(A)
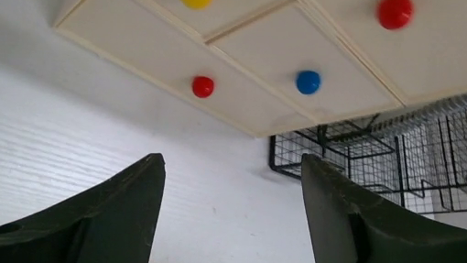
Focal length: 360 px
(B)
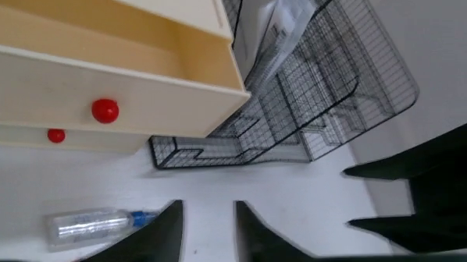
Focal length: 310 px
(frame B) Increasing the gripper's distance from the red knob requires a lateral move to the right.
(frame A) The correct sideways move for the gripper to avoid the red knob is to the left.
